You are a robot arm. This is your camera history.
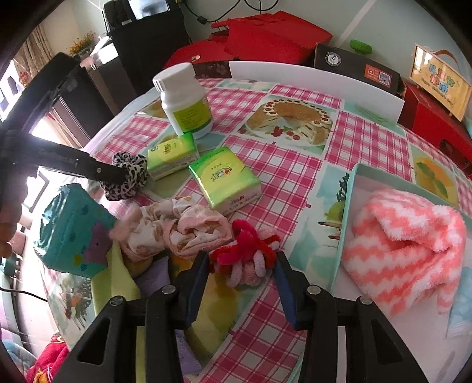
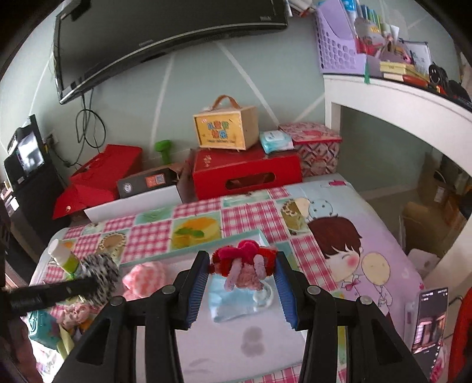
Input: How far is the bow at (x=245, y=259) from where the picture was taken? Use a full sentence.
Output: In this image, the depth of the bow at (x=245, y=259) is roughly 0.113 meters.
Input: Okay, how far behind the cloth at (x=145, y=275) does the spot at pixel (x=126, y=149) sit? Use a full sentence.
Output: In this image, the spot at pixel (x=126, y=149) is behind the cloth at (x=145, y=275) by roughly 0.401 meters.
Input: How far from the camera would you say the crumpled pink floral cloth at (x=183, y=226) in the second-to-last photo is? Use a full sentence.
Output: Looking through the camera, the crumpled pink floral cloth at (x=183, y=226) in the second-to-last photo is about 0.130 meters away.
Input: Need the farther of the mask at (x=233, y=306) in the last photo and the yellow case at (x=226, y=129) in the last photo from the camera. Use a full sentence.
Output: Of the mask at (x=233, y=306) in the last photo and the yellow case at (x=226, y=129) in the last photo, the more distant from the viewpoint is the yellow case.
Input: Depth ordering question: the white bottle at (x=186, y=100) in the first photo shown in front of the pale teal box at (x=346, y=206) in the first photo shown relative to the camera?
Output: No.
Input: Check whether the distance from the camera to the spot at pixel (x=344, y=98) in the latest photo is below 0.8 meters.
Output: Yes.
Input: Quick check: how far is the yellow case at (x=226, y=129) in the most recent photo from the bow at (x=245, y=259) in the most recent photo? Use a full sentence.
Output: From the yellow case at (x=226, y=129) in the most recent photo to the bow at (x=245, y=259) in the most recent photo it is 0.529 meters.
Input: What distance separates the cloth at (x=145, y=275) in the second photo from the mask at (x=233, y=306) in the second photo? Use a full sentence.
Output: Taking depth into account, the cloth at (x=145, y=275) in the second photo and the mask at (x=233, y=306) in the second photo are 0.136 meters apart.
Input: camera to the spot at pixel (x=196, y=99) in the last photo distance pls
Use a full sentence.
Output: The range from the camera to the spot at pixel (x=196, y=99) in the last photo is 0.603 meters.
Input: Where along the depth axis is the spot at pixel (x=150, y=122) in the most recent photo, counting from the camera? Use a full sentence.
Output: The depth of the spot at pixel (x=150, y=122) in the most recent photo is 0.633 meters.
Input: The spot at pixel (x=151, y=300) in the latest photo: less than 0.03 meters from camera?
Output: No.
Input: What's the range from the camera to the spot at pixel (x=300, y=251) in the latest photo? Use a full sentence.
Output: The camera's distance to the spot at pixel (x=300, y=251) in the latest photo comes out to 0.303 meters.
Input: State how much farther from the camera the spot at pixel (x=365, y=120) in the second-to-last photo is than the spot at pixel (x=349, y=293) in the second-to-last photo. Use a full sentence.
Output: The range offset of the spot at pixel (x=365, y=120) in the second-to-last photo beyond the spot at pixel (x=349, y=293) in the second-to-last photo is 0.095 meters.
